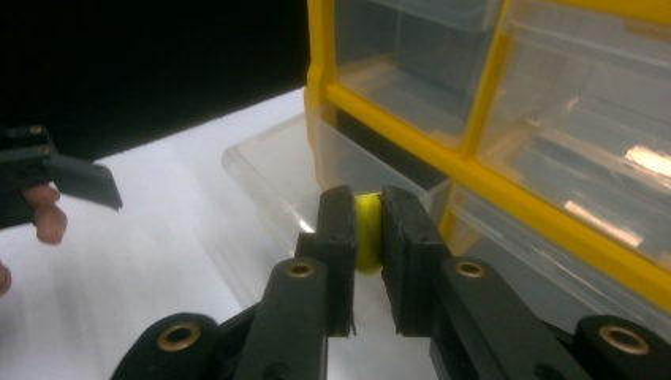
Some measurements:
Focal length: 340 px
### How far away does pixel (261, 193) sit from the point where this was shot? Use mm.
205

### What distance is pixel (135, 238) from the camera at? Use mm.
310

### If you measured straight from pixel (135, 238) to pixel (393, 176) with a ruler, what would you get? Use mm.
242

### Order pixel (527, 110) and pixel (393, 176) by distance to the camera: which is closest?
pixel (527, 110)

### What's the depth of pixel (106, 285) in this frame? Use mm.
275

